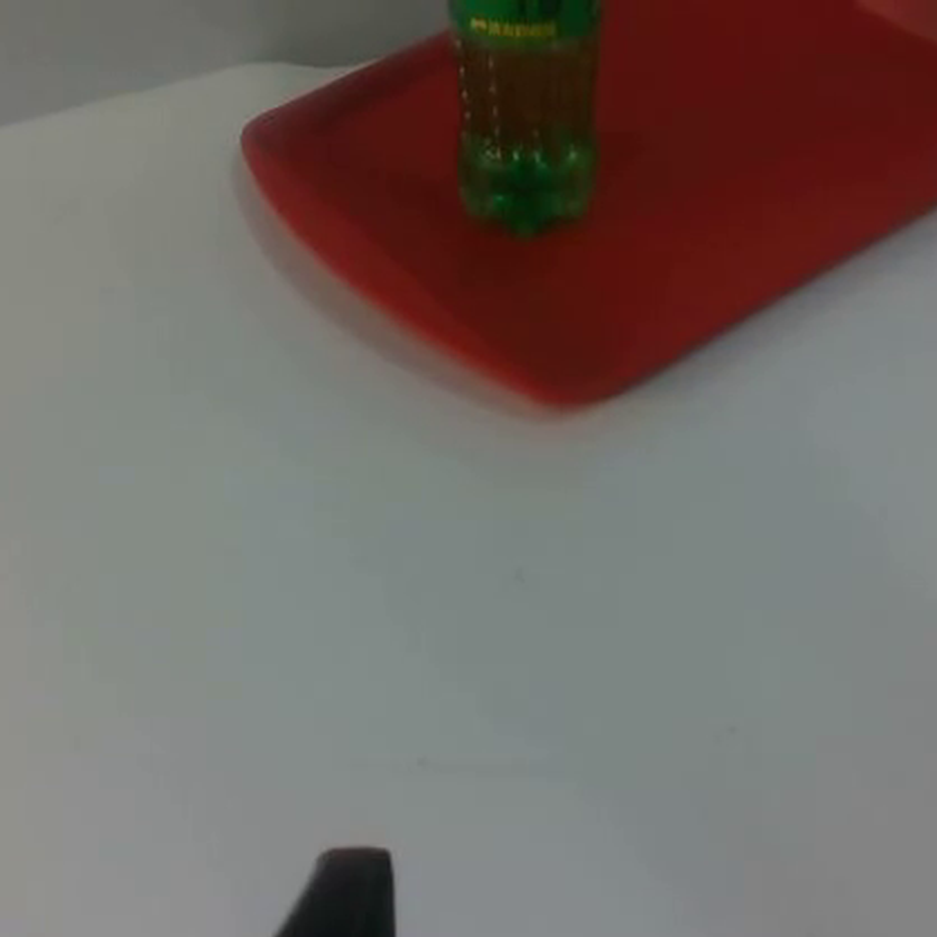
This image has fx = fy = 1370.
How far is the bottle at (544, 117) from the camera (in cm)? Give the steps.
Real span ≈ 5.7 cm
Opposite edges: (462, 117), (592, 117)
Apparent span = 592 - 462 = 130 px
Distance = focal length * real span / apparent span = 1370 * 5.7 / 130 = 60.1 cm
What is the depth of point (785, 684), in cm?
46.9
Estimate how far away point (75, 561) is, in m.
0.52
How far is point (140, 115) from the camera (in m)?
0.72
